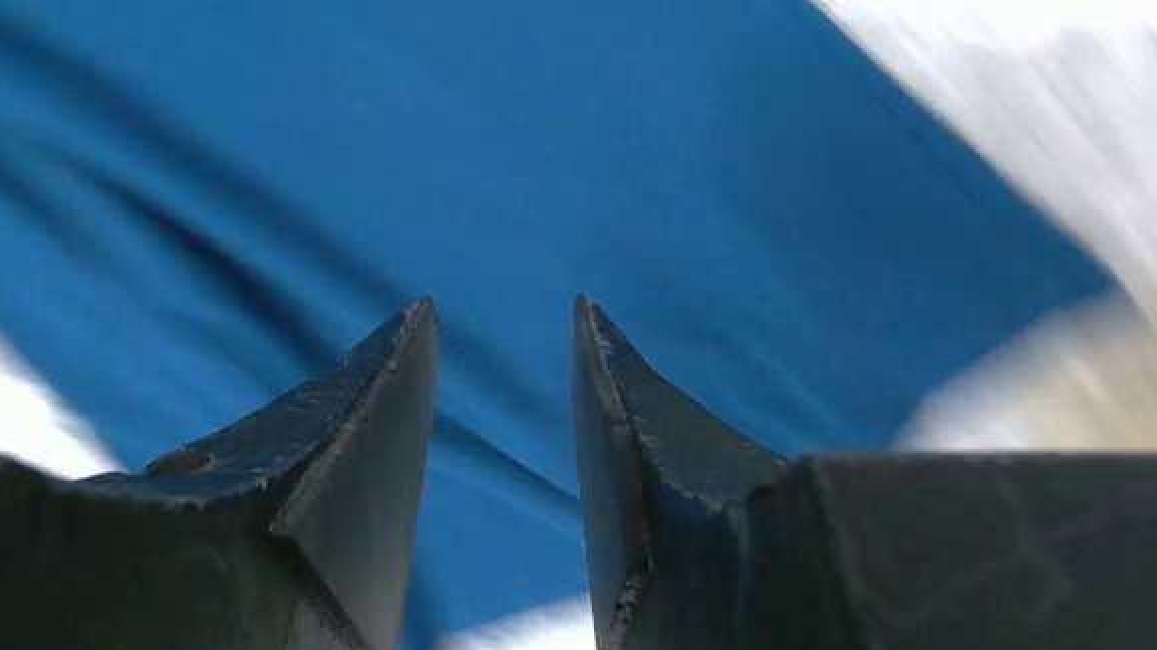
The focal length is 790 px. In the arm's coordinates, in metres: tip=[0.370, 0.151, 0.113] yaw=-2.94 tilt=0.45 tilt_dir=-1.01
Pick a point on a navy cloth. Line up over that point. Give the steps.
Navy cloth: at (268, 43)
Where the gripper would land: (573, 135)
Error right in the image ~ -0.095 m
Error up in the image ~ 0.026 m
Image right, in the arm's axes = (cos(yaw), sin(yaw)) = (cos(-2.94), sin(-2.94)) = (-0.980, -0.200)
Image up, in the arm's axes = (-sin(yaw), cos(yaw)) = (0.200, -0.980)
Move = error right * image right + error up * image up = -0.095 * (-0.980, -0.200) + 0.026 * (0.200, -0.980) = (0.098, -0.006) m
New position = tip + move = (0.370, 0.151) + (0.098, -0.006) = (0.468, 0.145) m
Distance to move = sqrt(0.098**2 + (-0.006)**2) = 0.098 m
Lined up already (within 0.02 m)? 0.098 >= 0.02, so no
